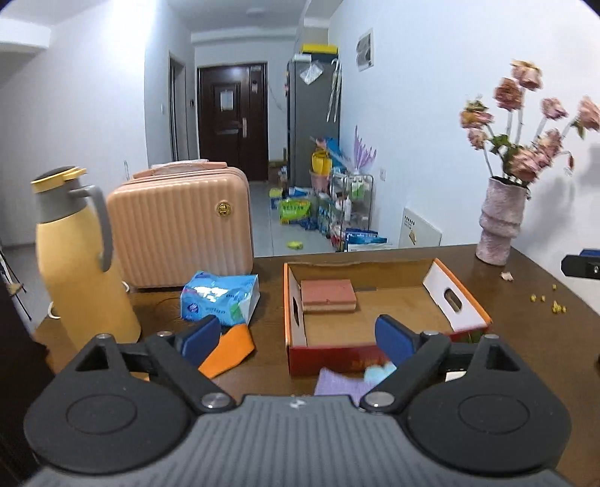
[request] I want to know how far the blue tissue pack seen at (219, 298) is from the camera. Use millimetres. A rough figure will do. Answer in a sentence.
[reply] It's roughly 464 millimeters from the lens.
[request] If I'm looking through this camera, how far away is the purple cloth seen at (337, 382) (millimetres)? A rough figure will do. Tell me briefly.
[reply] 308 millimeters from the camera.
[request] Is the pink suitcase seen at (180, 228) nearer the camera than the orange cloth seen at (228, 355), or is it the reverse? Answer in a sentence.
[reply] The nearer one is the orange cloth.
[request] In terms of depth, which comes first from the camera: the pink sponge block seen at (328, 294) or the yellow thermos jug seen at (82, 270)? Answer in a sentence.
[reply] The yellow thermos jug is the nearer one.
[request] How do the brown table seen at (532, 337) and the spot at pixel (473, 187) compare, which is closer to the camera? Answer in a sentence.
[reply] The brown table seen at (532, 337) is nearer.
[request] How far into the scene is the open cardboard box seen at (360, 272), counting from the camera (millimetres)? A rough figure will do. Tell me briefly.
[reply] 555 millimeters or so.
